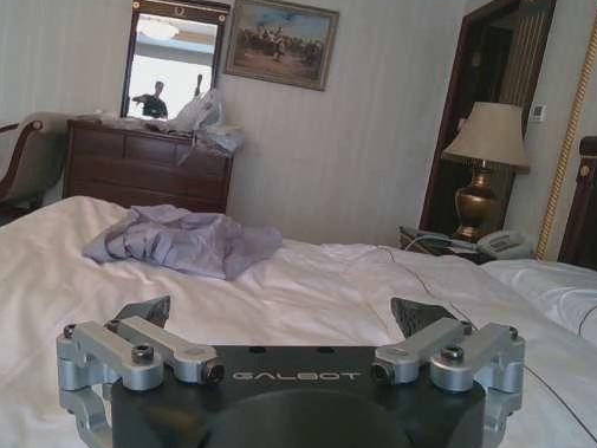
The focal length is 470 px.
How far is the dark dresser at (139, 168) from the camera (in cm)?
325.5
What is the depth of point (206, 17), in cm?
347.9
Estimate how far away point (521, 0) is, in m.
2.704
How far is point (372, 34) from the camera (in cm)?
354.6
